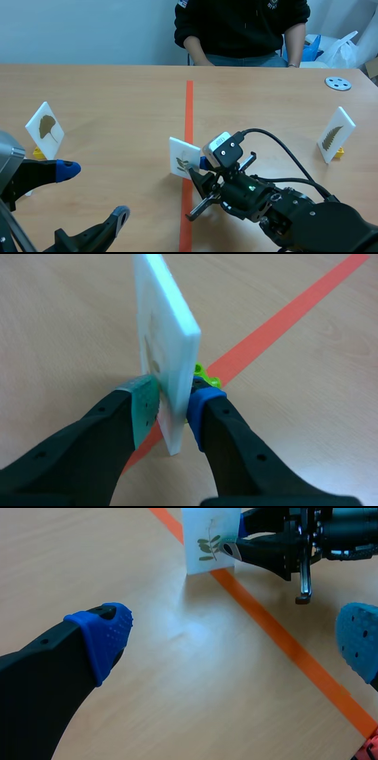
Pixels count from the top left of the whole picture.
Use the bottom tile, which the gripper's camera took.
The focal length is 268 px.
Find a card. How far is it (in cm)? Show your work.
Position in the image: (211, 537)
Endpoints: (184, 538), (237, 534)
Apparent size = √((237 - 184)² + (538 - 534)²) = 53 px
Actual size ≈ 5.7 cm
Distance = focal length · actual size / apparent size = 268 · 5.7 / 53 = 28.8 cm
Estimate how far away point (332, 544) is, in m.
0.24
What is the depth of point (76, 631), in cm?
8.1
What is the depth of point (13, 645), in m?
0.26
